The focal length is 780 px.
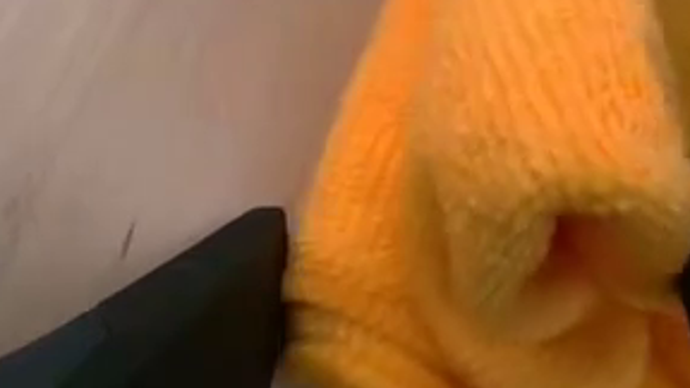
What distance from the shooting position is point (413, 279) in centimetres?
10.0

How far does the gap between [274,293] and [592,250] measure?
0.039 meters

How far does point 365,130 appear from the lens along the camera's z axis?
0.102 metres

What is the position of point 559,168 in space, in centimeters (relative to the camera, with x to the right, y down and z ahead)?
(2.4, -0.3, 8.6)

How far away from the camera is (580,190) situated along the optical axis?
3.38 inches

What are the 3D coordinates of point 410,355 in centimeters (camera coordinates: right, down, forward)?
(0.9, 2.1, 10.2)

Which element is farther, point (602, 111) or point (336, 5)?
point (336, 5)

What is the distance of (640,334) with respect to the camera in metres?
0.109

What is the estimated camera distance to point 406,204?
0.100 meters

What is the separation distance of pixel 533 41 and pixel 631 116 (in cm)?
1.4

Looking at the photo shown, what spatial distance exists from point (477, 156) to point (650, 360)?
0.047 metres

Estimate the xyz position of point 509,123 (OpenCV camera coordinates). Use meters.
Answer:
(0.019, -0.008, 0.088)

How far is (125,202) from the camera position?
9.5cm

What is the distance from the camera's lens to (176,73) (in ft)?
0.323

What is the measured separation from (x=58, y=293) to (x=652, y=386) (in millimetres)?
81

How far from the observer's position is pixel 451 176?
0.298ft

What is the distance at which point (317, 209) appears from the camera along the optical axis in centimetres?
10.0

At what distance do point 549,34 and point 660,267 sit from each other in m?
0.032
